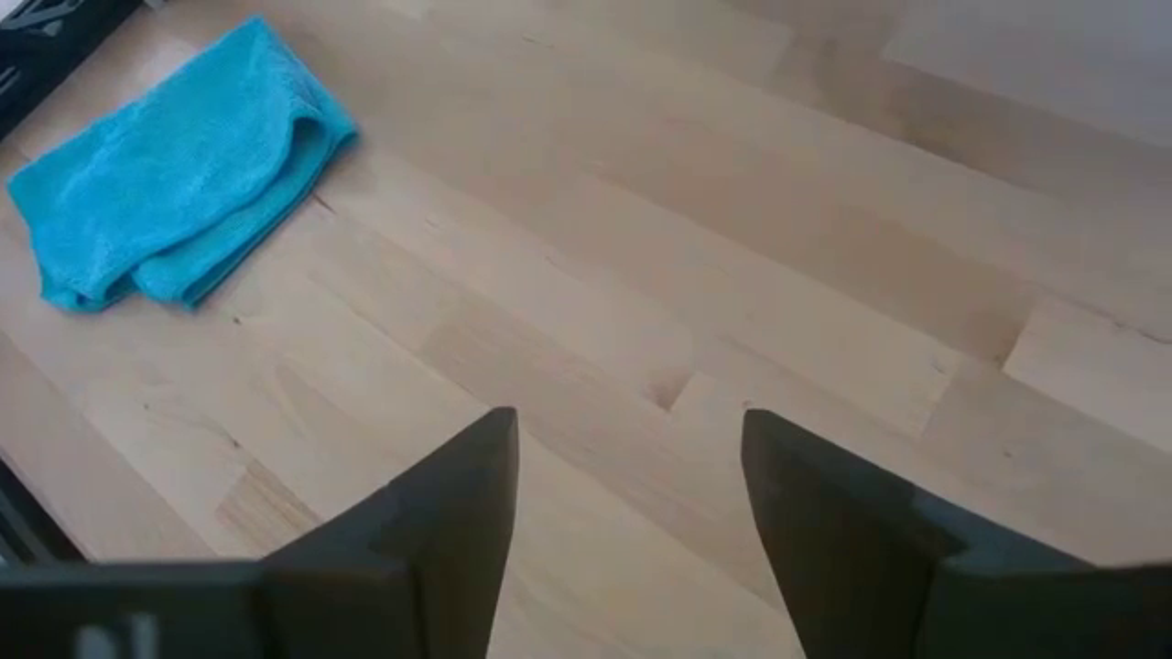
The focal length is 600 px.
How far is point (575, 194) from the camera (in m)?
0.340
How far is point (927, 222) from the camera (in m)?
0.293
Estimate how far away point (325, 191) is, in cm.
38.0
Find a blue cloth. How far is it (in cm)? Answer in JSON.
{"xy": [152, 200], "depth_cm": 40.0}
